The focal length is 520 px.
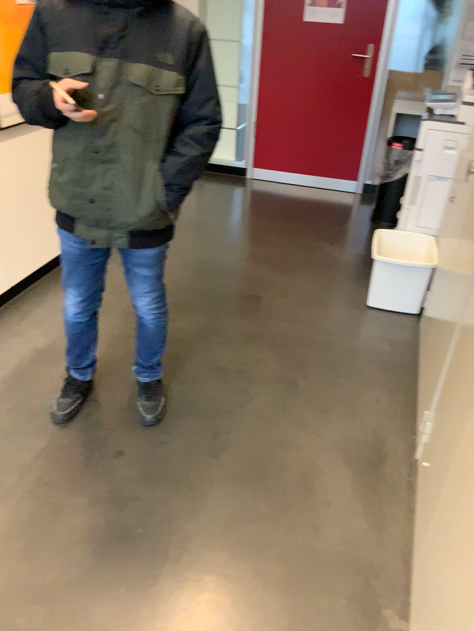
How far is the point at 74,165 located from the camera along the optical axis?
1.54 m

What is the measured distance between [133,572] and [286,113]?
12.6ft

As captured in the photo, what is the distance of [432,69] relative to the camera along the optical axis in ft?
13.3

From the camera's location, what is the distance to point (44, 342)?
245 cm

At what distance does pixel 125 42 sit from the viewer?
4.61ft

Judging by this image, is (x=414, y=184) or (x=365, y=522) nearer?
(x=365, y=522)

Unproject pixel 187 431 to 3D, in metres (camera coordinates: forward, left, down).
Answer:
(2.01, 0.19, 0.47)

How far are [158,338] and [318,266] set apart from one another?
1.56 m

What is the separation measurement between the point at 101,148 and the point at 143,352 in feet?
2.78

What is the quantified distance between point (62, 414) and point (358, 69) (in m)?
3.48

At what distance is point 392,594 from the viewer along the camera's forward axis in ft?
4.90

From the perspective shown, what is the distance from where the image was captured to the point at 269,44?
4.19 meters

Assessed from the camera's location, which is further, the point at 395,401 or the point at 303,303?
the point at 303,303

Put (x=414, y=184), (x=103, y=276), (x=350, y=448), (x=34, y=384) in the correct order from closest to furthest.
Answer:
1. (x=350, y=448)
2. (x=34, y=384)
3. (x=103, y=276)
4. (x=414, y=184)

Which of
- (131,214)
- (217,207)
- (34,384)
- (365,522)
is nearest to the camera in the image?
(131,214)

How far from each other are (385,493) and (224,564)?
614 mm

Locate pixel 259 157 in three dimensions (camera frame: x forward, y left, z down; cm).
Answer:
(467, -21, -135)

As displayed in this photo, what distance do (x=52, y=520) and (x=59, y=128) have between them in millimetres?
1206

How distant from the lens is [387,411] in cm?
216

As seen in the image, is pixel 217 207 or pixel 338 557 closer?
pixel 338 557

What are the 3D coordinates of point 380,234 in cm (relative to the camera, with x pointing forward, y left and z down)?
(303, -83, -43)

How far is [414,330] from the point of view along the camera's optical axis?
2703 mm

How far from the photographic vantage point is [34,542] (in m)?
1.58
